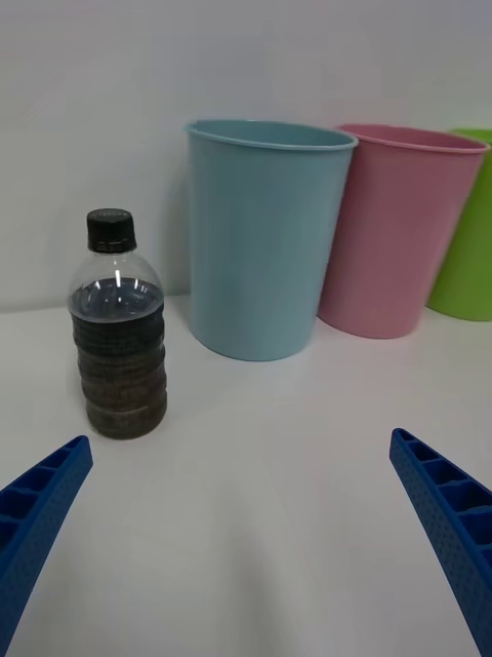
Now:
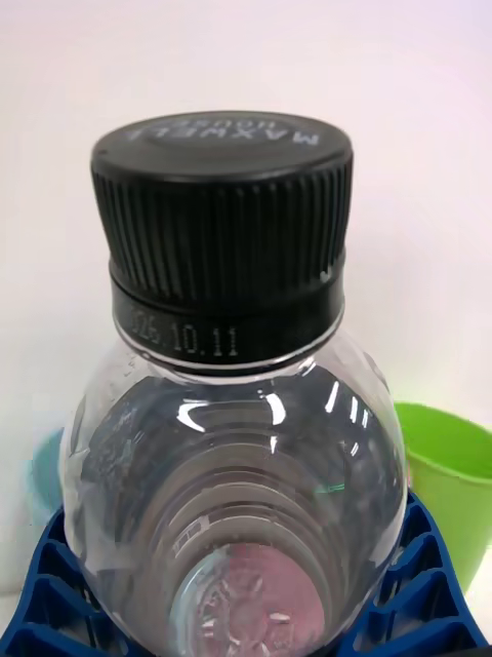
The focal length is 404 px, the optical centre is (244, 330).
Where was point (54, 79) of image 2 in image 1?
out of view
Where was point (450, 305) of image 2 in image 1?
out of view
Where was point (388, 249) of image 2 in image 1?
out of view
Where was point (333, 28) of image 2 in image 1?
out of view
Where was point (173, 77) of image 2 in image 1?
out of view
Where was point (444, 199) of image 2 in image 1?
out of view
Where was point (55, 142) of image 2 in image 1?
out of view
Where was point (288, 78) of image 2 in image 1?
out of view
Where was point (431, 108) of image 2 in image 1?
out of view
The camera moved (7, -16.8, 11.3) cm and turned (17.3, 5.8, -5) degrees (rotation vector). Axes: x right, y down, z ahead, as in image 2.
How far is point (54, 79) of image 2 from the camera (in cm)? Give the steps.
In image 1: out of view, so can't triangulate
Depth ≈ 29.1 cm
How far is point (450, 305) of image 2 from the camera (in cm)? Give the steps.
In image 1: out of view, so can't triangulate
Depth ≈ 51.4 cm
